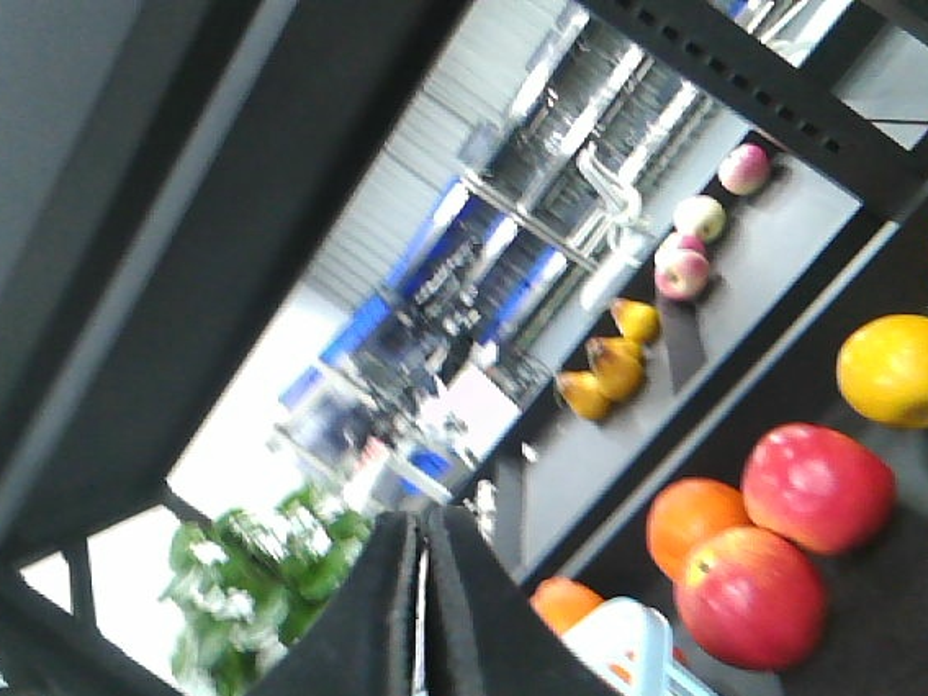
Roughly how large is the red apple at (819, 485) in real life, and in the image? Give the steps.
True size ≈ 7.9 cm
Edges: (792, 540), (845, 434)
Size in pixels = √((845 - 792)² + (540 - 434)²) = 119 px
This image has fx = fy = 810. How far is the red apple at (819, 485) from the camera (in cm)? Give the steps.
Distance = focal length × true size / size in pixels = 810 × 7.9 / 119 = 53.8 cm
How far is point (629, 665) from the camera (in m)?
0.476
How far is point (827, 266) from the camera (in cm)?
79.9
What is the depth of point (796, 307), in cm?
81.5
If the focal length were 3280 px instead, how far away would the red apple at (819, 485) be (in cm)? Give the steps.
Distance = focal length × true size / size in pixels = 3280 × 7.9 / 119 = 217.7 cm
